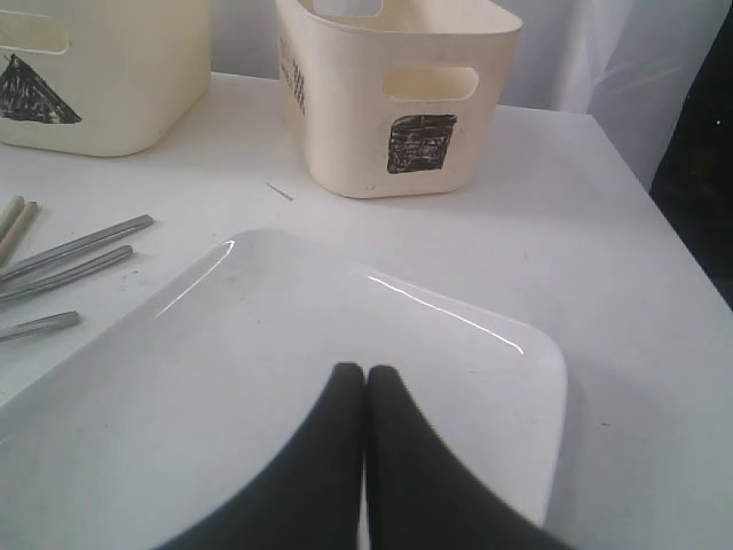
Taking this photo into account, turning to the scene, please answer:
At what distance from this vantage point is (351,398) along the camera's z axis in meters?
0.098

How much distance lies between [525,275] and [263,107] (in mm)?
378

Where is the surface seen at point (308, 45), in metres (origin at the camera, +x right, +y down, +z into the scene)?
(-0.042, -0.151, 0.419)

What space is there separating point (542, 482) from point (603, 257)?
228 millimetres

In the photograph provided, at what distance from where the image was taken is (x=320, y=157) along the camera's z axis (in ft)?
1.588

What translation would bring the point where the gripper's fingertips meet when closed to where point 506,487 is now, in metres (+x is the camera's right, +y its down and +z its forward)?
(0.072, 0.088, 0.166)

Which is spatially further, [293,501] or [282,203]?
[282,203]

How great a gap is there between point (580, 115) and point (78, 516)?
66.5cm

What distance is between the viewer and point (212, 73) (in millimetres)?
729

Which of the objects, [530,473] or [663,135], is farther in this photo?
[663,135]

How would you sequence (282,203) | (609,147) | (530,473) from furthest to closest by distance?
(609,147), (282,203), (530,473)

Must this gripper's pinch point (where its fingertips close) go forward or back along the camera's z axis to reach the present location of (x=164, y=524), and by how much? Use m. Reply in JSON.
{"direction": "forward", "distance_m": 0.139}

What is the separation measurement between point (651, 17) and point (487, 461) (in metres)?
0.639

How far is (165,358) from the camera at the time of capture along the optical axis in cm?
33.7

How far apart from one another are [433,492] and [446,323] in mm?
309

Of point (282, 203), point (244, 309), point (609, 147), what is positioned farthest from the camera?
point (609, 147)

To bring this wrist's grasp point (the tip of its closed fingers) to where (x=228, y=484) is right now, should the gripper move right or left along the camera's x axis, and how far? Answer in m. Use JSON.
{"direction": "left", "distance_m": 0.066}

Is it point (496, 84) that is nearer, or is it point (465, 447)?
point (465, 447)

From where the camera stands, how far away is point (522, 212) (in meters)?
0.507

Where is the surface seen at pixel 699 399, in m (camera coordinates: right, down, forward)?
(0.201, 0.090, 0.343)

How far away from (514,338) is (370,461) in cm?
29.4

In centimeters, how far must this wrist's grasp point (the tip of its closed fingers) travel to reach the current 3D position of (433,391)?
22.1

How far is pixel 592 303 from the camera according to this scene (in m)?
0.409

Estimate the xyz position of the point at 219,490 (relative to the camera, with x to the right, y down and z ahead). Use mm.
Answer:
(-70, 116, 273)

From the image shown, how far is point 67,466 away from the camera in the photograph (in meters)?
0.278

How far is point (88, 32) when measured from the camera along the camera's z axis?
0.428 meters

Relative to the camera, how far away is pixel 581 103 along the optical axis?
0.782m
